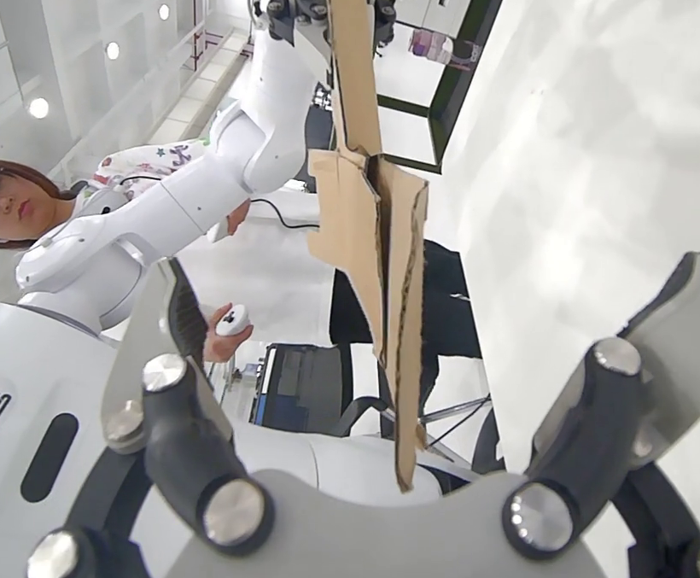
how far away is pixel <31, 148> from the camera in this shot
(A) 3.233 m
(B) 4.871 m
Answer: B
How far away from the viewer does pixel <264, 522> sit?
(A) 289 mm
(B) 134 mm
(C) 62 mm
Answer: C
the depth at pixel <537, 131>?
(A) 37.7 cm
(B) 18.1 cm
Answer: A
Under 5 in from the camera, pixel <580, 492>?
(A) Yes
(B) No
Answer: A
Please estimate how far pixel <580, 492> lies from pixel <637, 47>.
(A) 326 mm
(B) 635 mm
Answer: A
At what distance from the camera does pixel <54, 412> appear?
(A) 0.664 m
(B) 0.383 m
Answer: B
